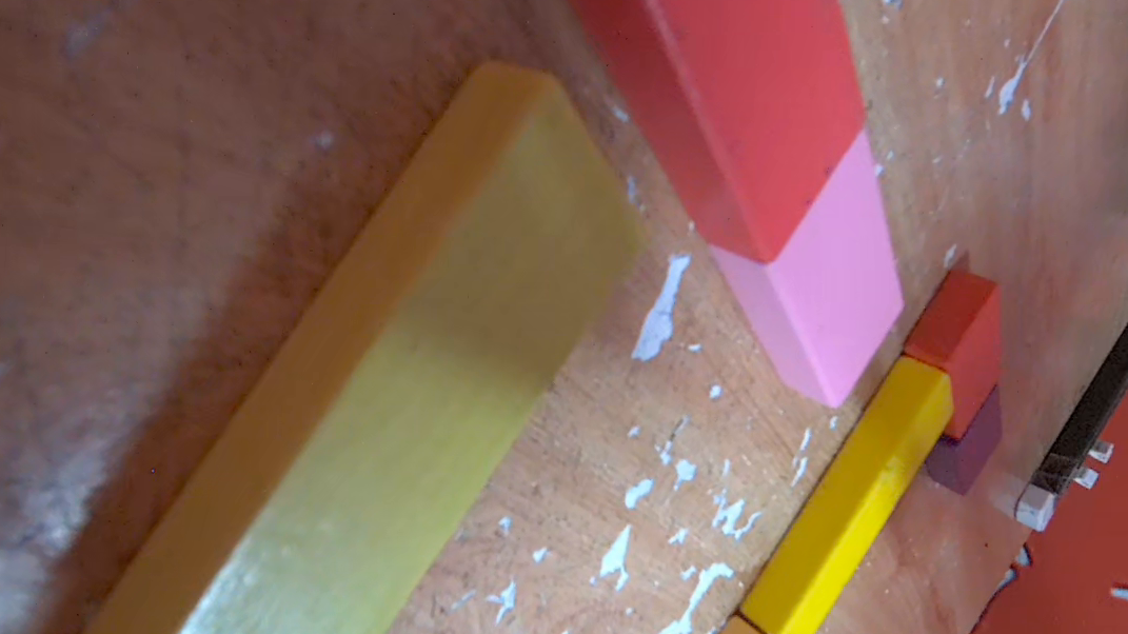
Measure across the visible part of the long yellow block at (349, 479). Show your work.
Real size ~ 3.0 cm
Opposite edges: (241, 405), (443, 544)
Apparent size = sqrt((443 - 241)**2 + (544 - 405)**2) = 245 px
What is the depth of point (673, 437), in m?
0.149
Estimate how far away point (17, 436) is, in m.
0.068
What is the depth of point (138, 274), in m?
0.069
